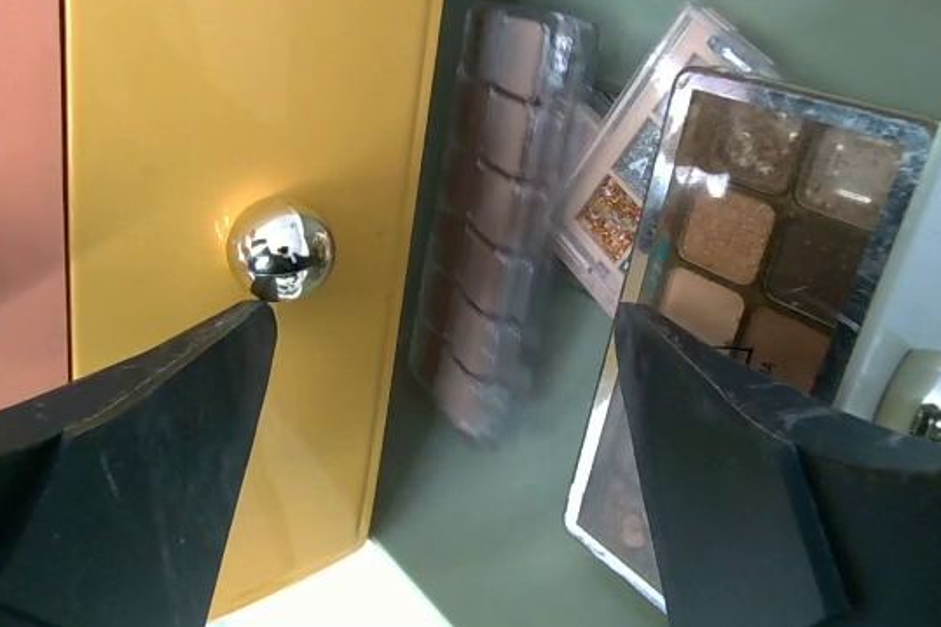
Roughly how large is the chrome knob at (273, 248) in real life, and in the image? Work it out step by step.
Physical size ≈ 2.2 cm
Opposite edges: (236, 223), (322, 280)
Apparent size = √((322 − 236)² + (280 − 223)²) = 103 px
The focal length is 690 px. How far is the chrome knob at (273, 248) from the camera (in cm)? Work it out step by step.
Distance = focal length × physical size / apparent size = 690 × 2.2 / 103 = 14.7 cm
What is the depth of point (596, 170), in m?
0.19
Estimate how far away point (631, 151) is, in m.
0.18
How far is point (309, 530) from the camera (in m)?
0.19
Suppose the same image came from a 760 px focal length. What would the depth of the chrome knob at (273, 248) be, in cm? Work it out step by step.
Distance = focal length × physical size / apparent size = 760 × 2.2 / 103 = 16.2 cm
